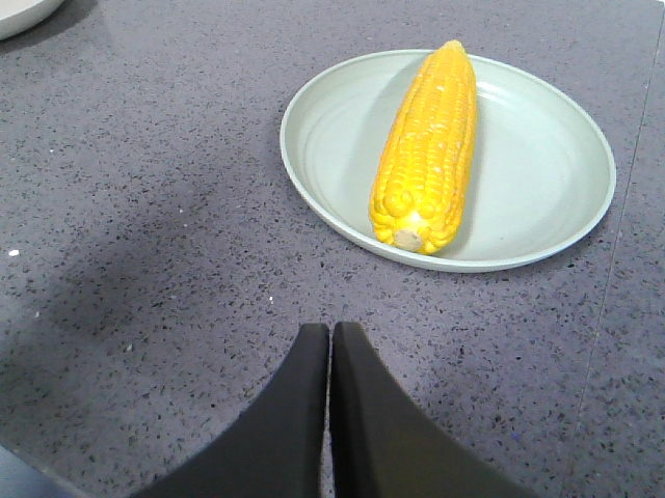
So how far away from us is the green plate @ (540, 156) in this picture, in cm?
33.3 centimeters.
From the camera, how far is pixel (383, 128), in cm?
34.5 centimeters.
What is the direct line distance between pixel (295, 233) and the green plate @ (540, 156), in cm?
16.9 centimeters.
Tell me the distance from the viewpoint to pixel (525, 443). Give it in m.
0.218 meters.
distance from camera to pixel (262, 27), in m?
0.441 meters.
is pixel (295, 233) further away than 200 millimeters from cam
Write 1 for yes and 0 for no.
1
